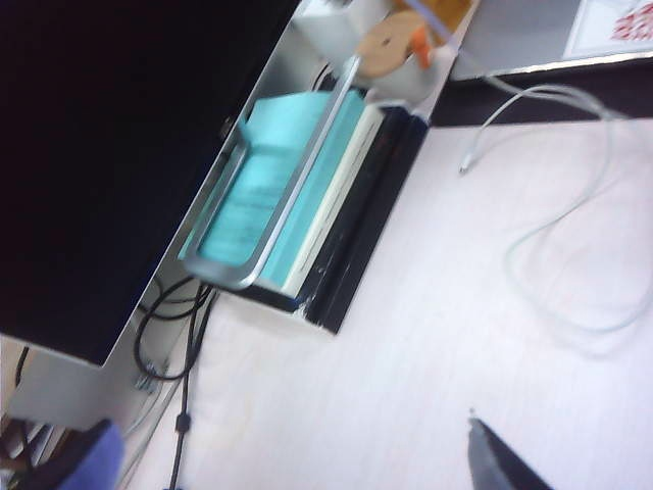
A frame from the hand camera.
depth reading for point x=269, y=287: 52 cm
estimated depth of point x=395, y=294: 50 cm
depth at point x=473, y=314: 44 cm
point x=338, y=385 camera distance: 49 cm
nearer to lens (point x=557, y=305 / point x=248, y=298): point x=557, y=305
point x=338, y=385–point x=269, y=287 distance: 13 cm
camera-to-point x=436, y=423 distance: 41 cm
